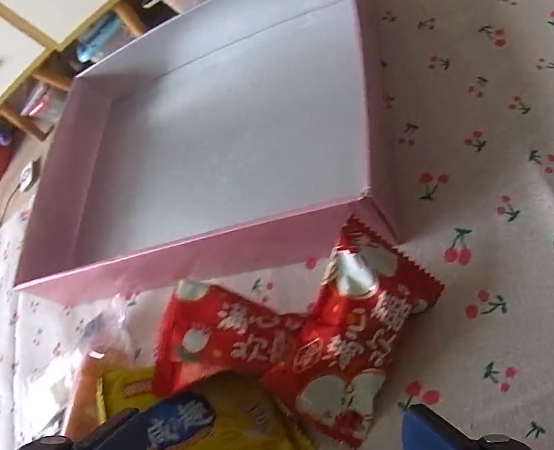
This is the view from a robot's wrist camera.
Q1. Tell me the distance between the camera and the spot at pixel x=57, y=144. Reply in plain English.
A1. Its depth is about 35.4 centimeters.

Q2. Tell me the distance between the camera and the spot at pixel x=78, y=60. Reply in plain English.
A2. Its depth is about 113.8 centimeters.

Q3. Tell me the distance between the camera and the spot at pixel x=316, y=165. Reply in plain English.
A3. Its depth is about 25.8 centimeters.

